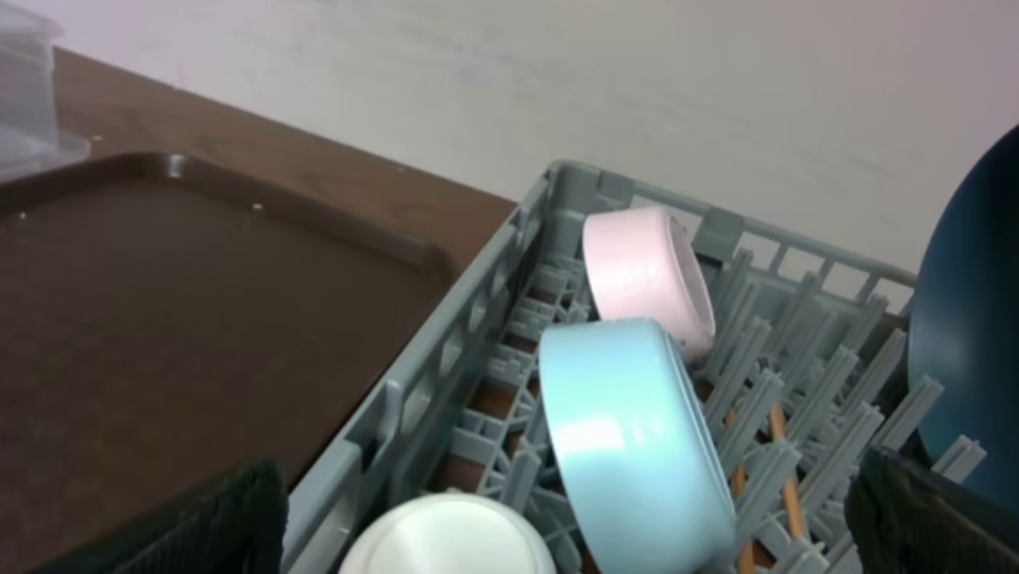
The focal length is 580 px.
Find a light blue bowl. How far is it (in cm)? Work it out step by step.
Pixel: (636, 453)
Edge pixels: (562, 476), (705, 425)
Size in pixels = sqrt((705 - 562)^2 + (476 - 425)^2) = 152 px
True size ≈ 5.5 cm
Depth = focal length * true size / size in pixels = 580 * 5.5 / 152 = 21.0 cm
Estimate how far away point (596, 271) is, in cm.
32.8
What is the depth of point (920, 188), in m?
0.528
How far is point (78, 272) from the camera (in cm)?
34.7
